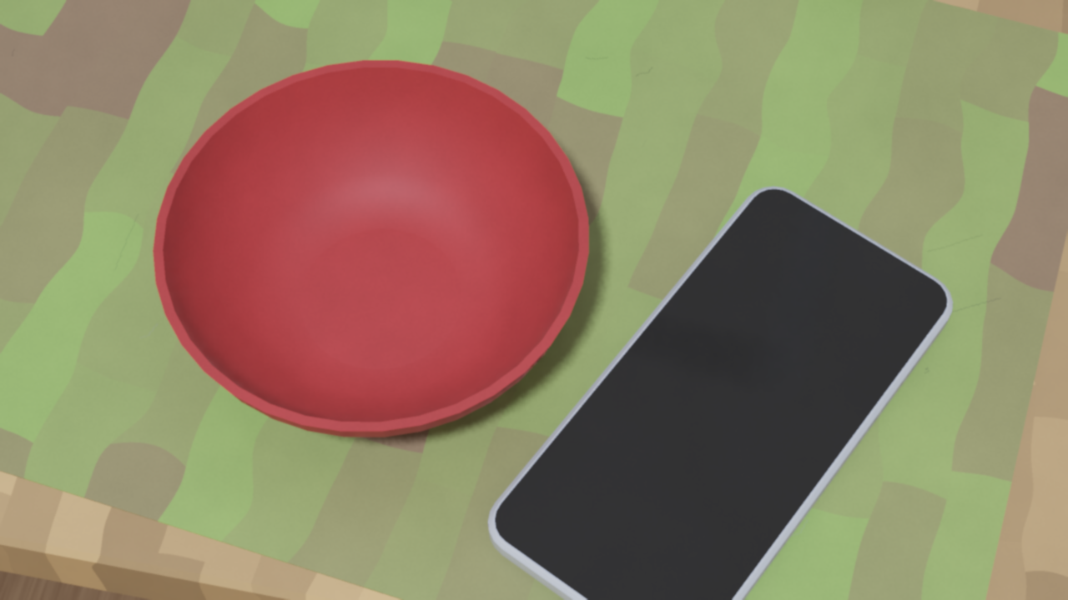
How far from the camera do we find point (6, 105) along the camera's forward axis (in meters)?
0.631

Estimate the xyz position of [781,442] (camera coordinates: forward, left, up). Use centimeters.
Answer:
(55.9, -7.6, -4.4)

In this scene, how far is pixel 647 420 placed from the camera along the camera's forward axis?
0.563m

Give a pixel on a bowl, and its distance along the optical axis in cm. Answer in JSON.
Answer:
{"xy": [371, 247], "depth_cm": 59.8}

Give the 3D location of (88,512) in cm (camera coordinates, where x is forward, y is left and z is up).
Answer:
(55.7, 13.6, -6.5)

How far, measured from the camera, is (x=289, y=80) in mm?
584

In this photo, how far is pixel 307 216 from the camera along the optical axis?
1.972 ft

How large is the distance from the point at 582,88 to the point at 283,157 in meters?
0.109

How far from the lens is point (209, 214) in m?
0.579

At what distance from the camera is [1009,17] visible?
2.135 feet

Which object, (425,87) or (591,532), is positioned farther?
(425,87)

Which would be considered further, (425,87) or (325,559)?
(425,87)

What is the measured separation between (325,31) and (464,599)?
218 mm

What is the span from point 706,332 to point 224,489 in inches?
6.21

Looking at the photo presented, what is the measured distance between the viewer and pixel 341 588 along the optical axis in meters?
0.546

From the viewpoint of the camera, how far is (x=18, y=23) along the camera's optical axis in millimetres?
648

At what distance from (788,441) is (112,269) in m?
0.226
